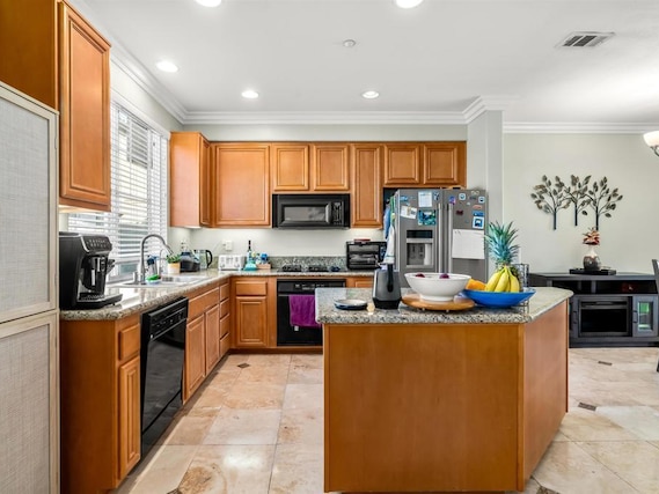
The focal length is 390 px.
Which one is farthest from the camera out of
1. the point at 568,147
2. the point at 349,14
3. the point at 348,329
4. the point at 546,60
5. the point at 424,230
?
the point at 568,147

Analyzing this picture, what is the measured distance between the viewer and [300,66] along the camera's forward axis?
326 centimetres

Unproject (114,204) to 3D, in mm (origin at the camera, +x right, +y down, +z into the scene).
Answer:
(-1708, -340, 3036)

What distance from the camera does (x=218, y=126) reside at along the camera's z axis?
4509 mm

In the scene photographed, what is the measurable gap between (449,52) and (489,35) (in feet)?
1.06

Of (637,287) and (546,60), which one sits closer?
(546,60)

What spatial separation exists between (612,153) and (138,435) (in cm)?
595

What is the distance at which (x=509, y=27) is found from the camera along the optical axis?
2.72 m

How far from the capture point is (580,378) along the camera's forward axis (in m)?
3.54

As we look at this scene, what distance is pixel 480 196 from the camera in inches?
163

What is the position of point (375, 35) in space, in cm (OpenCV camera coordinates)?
(33, -150, 279)

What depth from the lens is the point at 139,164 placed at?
347 cm

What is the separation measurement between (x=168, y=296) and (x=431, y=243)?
272cm

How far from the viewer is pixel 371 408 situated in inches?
69.3

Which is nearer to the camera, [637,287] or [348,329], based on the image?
[348,329]

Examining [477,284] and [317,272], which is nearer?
[477,284]

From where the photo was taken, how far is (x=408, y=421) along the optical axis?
5.82 feet

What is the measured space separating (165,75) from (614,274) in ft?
17.2

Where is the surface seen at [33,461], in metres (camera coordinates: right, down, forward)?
(-1.17, 0.85, 1.50)

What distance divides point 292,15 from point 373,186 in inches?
90.0

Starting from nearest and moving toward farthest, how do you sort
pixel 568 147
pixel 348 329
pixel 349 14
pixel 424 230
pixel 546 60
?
1. pixel 348 329
2. pixel 349 14
3. pixel 546 60
4. pixel 424 230
5. pixel 568 147

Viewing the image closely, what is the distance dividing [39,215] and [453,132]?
13.9 ft

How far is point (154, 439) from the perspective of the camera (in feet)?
7.30
